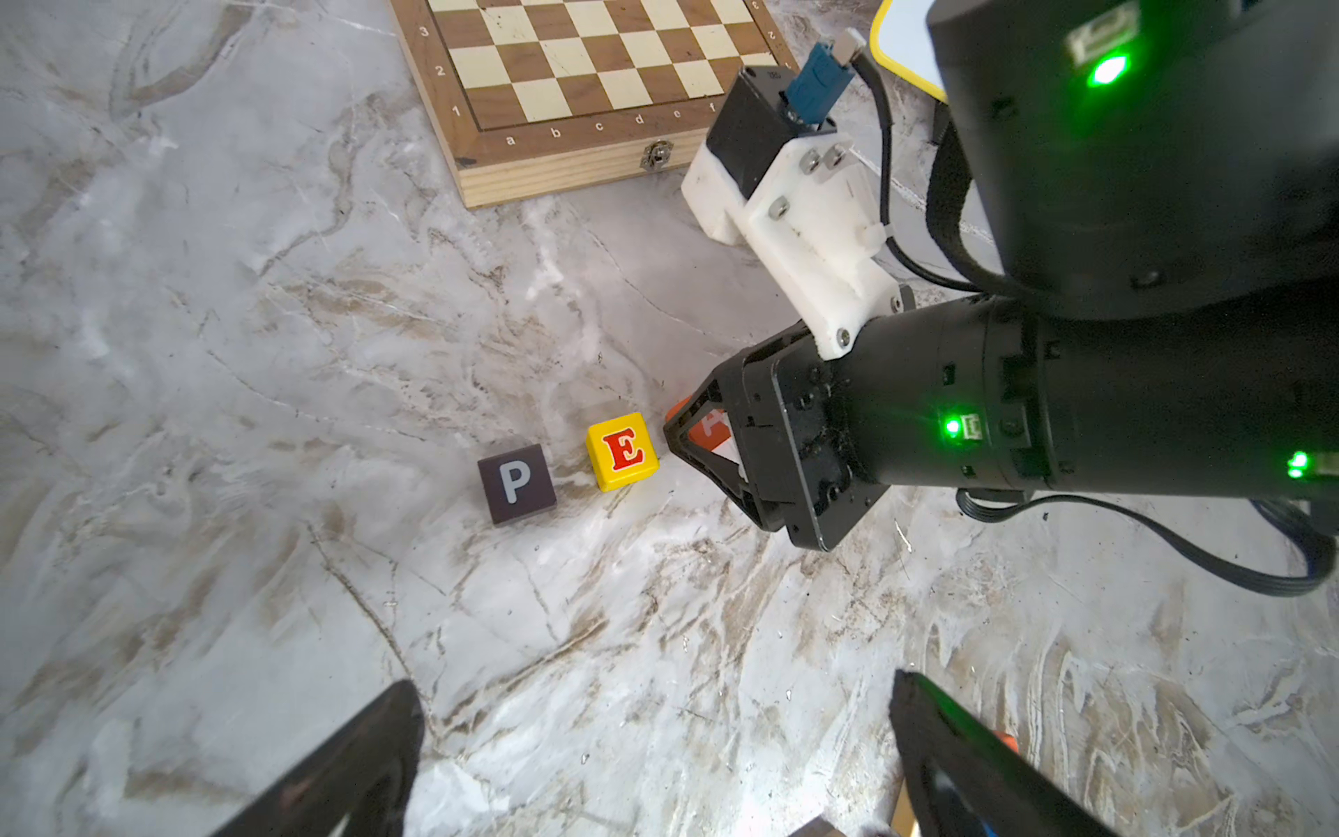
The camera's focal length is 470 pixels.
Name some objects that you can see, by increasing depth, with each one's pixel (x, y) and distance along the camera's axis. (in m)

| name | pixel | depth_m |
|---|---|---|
| wooden object | [517, 484] | 0.218 |
| wooden chess board | [522, 98] | 0.257 |

